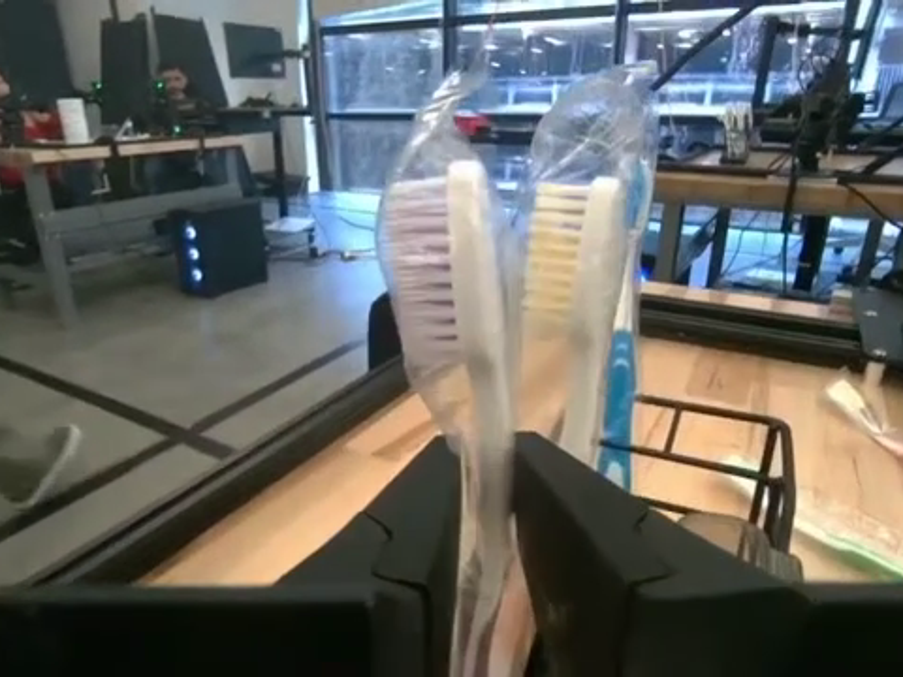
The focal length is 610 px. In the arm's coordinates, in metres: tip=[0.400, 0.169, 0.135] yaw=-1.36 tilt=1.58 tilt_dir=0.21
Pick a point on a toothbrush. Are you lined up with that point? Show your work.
Toothbrush: at (441, 252)
Going straight down, the gripper lands at: (491, 450)
Gap right in the image ~ -0.009 m
Gap up in the image ~ -0.004 m
Image right, in the arm's axes = (cos(yaw), sin(yaw)) = (cos(-1.36), sin(-1.36)) = (0.209, -0.978)
Image up, in the arm's axes = (-sin(yaw), cos(yaw)) = (0.978, 0.209)
Move = gap right * image right + gap up * image up = -0.009 * (0.209, -0.978) + (-0.004) * (0.978, 0.209) = (-0.006, 0.008) m
Target = tip + move = (0.400, 0.169) + (-0.006, 0.008) = (0.394, 0.177) m
Length of the move = sqrt((-0.006)**2 + 0.008**2) = 0.010 m
Lined up (within 0.02 m)? 0.010 < 0.02, so yes
